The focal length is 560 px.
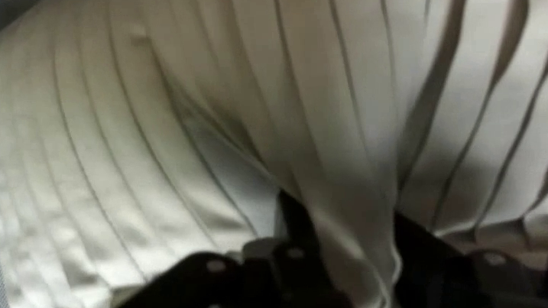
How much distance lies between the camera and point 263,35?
0.16 meters

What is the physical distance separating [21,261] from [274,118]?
115 mm

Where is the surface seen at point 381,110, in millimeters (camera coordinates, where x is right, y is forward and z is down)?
(28, 154, -11)

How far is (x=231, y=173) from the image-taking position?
0.17m

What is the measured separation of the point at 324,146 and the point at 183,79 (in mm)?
49

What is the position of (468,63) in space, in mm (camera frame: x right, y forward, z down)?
(55, 168, -26)

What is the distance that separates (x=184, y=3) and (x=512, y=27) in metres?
0.10

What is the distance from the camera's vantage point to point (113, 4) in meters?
0.19

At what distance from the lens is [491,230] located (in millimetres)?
177

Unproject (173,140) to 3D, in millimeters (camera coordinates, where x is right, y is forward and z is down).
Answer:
(-31, 170, -4)

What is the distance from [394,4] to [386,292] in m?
0.07

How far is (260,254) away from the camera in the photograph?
0.13 meters

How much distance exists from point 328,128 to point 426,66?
0.04 m

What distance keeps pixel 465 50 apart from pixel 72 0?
0.14 metres

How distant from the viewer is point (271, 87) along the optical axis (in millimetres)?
156

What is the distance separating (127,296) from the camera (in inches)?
7.09

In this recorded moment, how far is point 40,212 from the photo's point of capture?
0.19 meters

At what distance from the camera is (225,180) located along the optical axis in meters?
0.17
